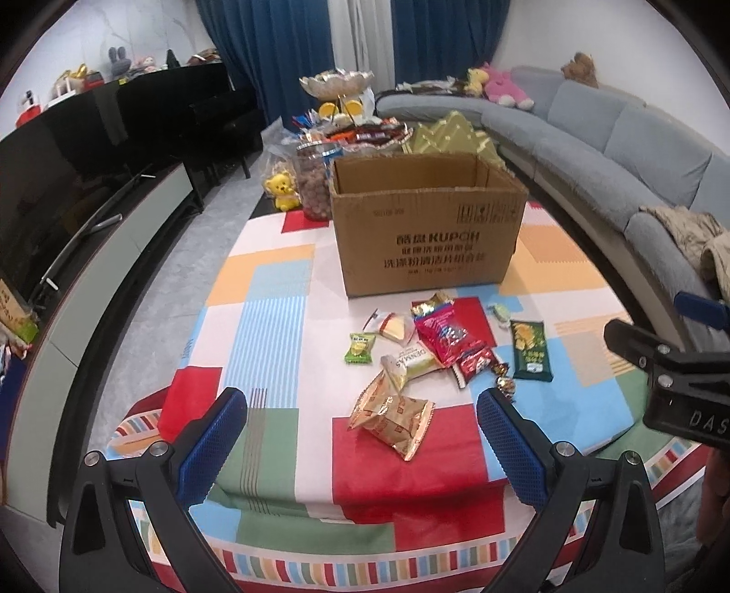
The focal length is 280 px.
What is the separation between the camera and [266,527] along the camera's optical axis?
0.188 meters

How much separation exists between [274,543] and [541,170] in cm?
163.1

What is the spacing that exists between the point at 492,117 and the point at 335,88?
1474 millimetres

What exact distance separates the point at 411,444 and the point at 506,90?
2.604m

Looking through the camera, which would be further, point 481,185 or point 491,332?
point 481,185

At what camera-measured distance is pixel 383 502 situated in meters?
0.224

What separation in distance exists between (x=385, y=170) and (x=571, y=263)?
0.368 m

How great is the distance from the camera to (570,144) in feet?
2.933

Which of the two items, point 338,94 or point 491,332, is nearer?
point 491,332

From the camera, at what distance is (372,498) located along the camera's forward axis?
221 mm

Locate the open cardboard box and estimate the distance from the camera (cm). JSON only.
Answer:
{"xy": [427, 242], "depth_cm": 31.5}

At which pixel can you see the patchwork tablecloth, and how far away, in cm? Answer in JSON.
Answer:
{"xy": [269, 292], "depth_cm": 41.0}

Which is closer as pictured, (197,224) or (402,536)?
(402,536)

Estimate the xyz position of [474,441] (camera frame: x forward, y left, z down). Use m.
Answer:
(0.244, -0.113, 0.132)

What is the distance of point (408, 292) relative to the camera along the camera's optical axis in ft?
1.258

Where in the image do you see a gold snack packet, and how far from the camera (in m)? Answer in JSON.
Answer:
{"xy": [391, 418], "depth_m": 0.234}

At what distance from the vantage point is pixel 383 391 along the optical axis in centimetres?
24.9

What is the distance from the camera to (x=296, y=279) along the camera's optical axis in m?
0.421

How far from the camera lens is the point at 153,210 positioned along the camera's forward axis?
108.6 cm

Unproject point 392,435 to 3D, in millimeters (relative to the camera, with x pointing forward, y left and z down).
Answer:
(237, -28, 114)
